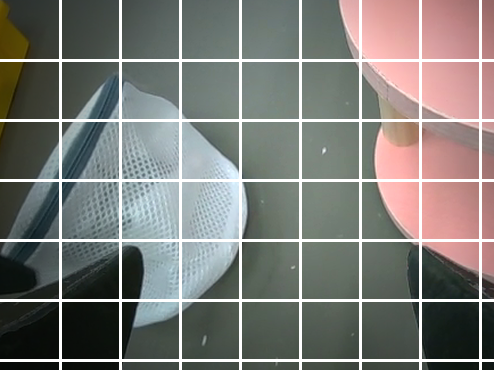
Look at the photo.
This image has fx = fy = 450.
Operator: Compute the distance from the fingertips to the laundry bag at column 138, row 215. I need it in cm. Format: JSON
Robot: {"answer_cm": 17.2}
